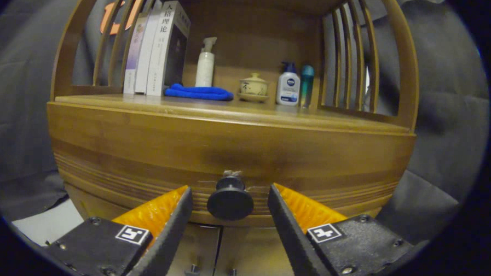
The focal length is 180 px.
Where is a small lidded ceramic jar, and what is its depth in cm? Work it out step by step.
Pixel: (253, 86)
Edges: (240, 85), (267, 88)
Size in the image = sqrt((267 - 240)^2 + (88 - 85)^2) = 27 px
Real size: about 6.8 cm
Depth = focal length * real size / size in the image = 180 * 6.8 / 27 = 45.3 cm
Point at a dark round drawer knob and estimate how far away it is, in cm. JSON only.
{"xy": [230, 201], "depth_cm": 11.7}
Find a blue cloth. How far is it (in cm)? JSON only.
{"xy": [198, 93], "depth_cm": 35.2}
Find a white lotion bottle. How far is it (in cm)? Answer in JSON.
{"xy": [287, 86], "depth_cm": 46.1}
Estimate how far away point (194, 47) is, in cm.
47.7
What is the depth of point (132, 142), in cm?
15.2
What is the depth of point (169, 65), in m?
0.369
